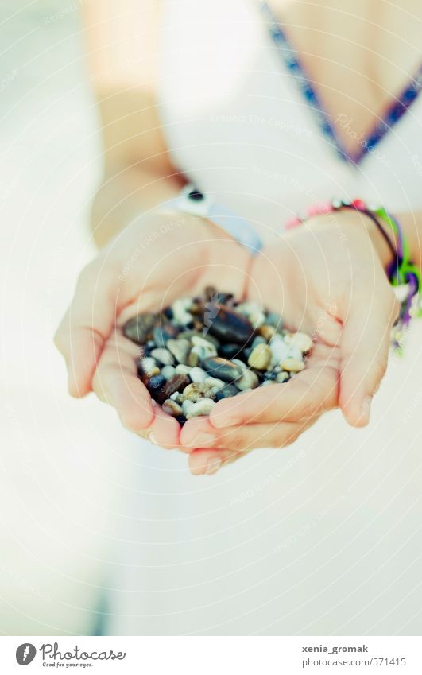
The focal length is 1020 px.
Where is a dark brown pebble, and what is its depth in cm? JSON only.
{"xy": [227, 324], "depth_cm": 56.5}
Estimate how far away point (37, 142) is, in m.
0.615
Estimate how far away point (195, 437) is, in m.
0.497
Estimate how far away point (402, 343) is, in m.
0.578
